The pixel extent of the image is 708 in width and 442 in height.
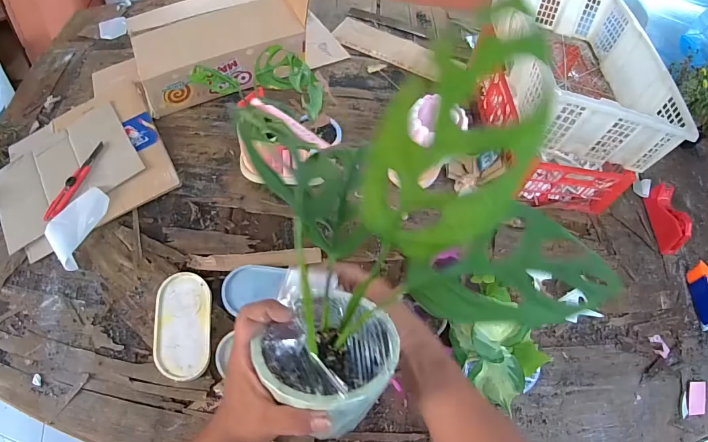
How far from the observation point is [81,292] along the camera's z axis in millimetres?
580

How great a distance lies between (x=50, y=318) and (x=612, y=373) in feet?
3.375

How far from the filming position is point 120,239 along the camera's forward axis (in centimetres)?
62.8

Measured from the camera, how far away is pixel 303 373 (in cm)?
28.3

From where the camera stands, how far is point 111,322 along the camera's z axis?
22.28 inches

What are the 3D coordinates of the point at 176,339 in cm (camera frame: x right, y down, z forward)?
(-26.3, 18.0, 56.3)

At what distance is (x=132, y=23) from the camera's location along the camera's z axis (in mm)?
722

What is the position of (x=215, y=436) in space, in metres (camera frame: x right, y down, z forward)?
(-0.110, 0.179, 0.293)

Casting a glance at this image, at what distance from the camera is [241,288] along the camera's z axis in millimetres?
614

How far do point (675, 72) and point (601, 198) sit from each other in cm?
49.9

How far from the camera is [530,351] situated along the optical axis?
21.97 inches

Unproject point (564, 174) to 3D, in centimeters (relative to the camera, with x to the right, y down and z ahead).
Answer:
(41.6, -9.1, 73.3)

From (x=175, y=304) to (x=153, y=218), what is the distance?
0.178m

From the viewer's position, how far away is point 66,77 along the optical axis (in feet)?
2.633

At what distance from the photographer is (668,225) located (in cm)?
77.3

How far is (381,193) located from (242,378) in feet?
0.616
